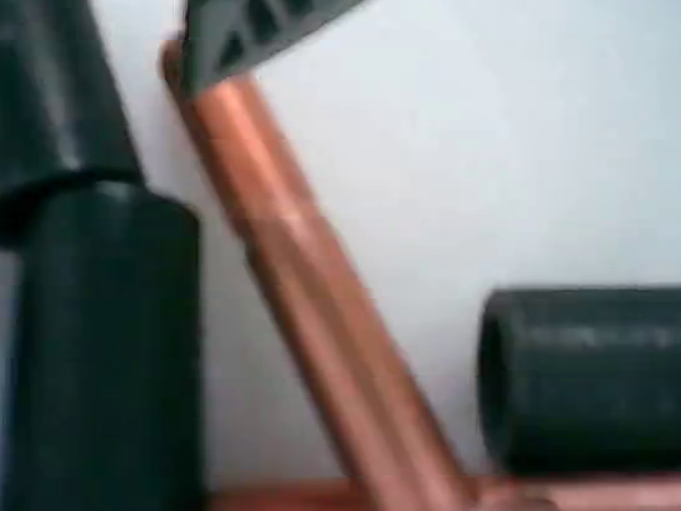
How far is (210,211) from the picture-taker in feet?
0.524

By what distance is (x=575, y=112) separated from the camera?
15.4 cm

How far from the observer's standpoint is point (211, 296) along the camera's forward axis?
0.559 ft

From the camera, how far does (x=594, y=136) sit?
156 millimetres

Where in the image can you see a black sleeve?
(619, 377)

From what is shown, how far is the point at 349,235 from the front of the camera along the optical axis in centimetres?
16.4

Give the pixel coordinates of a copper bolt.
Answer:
[316, 310]
